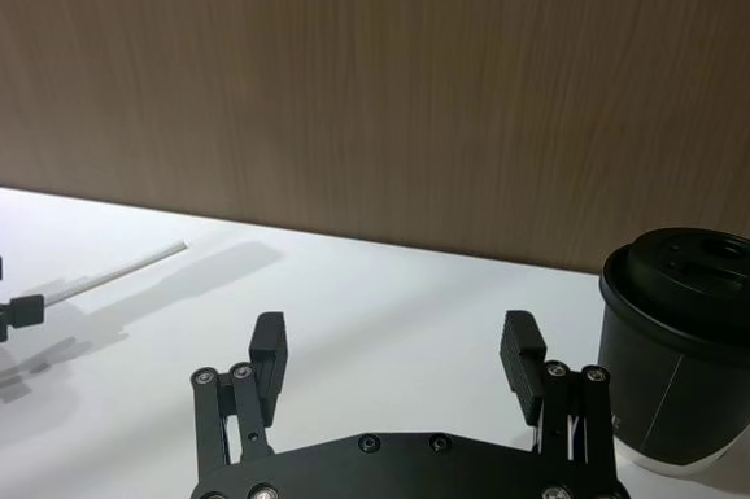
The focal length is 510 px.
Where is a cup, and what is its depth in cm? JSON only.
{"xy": [696, 338], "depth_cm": 19.9}
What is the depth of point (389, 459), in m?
0.117
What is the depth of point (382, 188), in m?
0.436
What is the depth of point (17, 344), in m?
0.357
